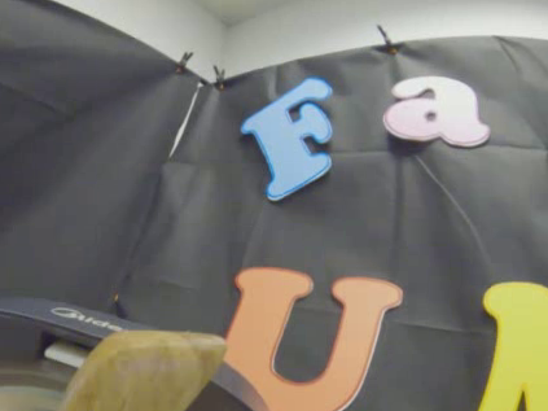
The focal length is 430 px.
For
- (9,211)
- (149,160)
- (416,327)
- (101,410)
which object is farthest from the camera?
(149,160)

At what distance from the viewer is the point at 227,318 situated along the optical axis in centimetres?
91.2

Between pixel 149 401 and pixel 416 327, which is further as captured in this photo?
pixel 416 327

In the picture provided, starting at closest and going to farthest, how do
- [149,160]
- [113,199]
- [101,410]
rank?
[101,410] → [113,199] → [149,160]

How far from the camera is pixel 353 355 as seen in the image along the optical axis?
0.740 m

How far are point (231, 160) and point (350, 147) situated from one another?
1.191 ft

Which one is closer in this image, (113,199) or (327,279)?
(327,279)

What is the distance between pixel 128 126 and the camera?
1167 mm

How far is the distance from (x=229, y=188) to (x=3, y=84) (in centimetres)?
69.4

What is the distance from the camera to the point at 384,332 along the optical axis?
2.448ft

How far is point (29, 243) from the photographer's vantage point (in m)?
0.869

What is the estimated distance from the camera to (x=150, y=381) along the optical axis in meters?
0.084

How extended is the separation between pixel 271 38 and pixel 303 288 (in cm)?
181.3

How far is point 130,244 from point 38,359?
1.006 meters

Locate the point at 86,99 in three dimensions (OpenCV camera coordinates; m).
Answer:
(-0.474, -0.359, 1.094)

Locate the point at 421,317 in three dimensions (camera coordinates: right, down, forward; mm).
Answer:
(282, 192, 731)

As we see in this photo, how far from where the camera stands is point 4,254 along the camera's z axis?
2.712 feet

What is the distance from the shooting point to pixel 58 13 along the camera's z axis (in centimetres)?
115.1

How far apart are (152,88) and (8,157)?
1.785 feet

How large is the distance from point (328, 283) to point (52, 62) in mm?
971

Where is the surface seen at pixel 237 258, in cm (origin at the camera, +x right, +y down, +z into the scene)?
(-8.8, 14.2, 101.0)

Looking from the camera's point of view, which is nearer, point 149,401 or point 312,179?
point 149,401

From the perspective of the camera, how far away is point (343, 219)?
94.0cm
